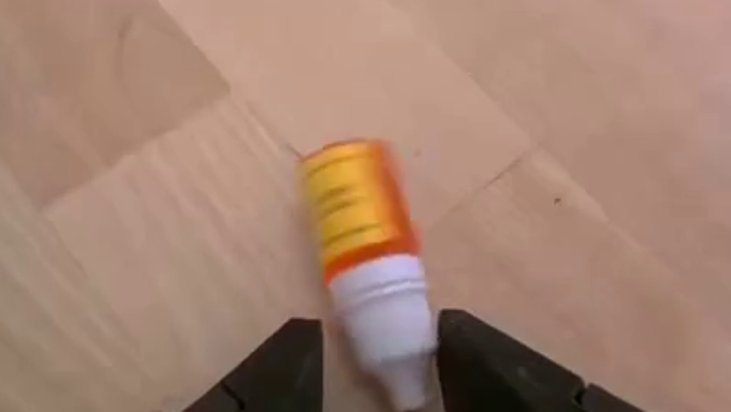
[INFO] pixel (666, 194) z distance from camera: 13.2 cm.
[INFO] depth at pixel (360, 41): 14.0 cm.
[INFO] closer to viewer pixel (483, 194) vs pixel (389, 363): Pixel (389, 363).
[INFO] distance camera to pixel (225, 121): 12.5 cm.
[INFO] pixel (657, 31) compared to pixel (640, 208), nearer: Pixel (640, 208).
